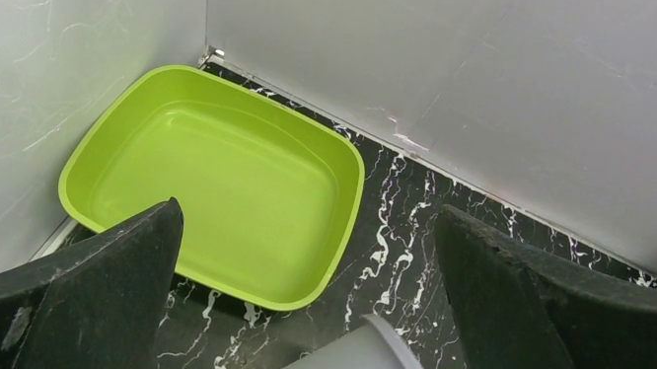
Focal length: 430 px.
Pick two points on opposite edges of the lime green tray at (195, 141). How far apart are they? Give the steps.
Actual span ≈ 36.0 cm
Edges: (96, 122), (344, 246)
Span in the image = √((344 − 96)² + (246 − 122)²) = 277 px
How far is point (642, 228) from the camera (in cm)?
70.7
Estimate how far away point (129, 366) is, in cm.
10.8
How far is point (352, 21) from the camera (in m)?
0.63
